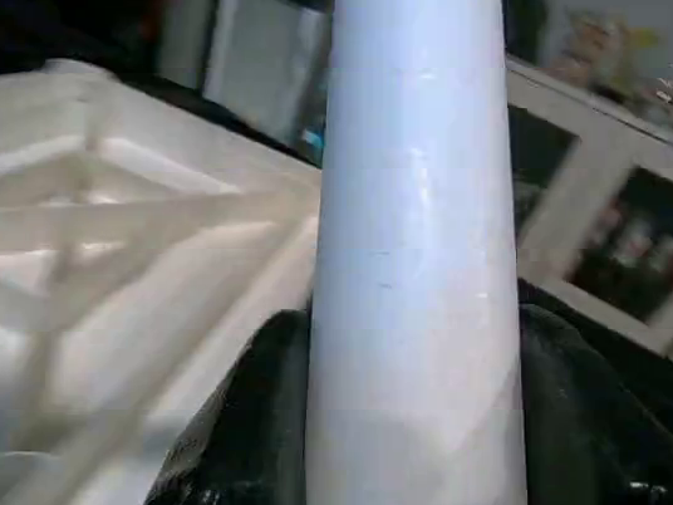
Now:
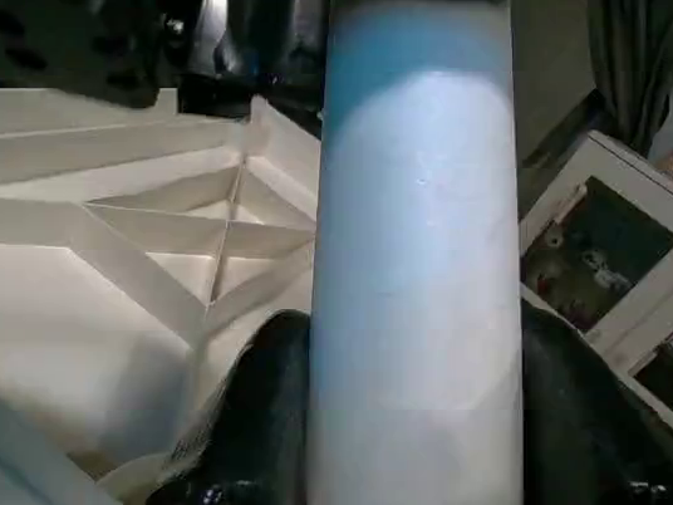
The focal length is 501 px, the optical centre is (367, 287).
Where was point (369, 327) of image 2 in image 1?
moved
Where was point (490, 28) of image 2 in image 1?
out of view
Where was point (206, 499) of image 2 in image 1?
on the gripper
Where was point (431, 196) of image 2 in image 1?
moved
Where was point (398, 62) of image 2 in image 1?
out of view
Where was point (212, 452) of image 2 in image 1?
on the gripper
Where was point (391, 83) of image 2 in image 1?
out of view
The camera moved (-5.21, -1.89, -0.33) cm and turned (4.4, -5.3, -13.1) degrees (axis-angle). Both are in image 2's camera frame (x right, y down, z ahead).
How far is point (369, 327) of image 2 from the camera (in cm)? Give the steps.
Same point in image 1: it moved, so can't triangulate
Estimated depth ≈ 8.3 cm
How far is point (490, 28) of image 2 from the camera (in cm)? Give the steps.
Same point in image 1: out of view, so can't triangulate
Estimated depth ≈ 9.8 cm
